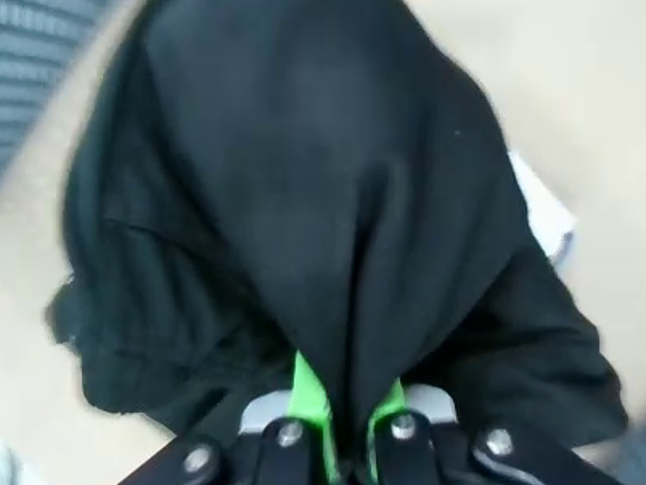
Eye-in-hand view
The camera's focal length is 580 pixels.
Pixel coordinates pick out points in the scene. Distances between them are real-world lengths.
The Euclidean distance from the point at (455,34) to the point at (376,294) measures 26 centimeters.
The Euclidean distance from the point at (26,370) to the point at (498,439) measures 43 centimeters.
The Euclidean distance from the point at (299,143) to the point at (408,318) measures 4 centimeters.
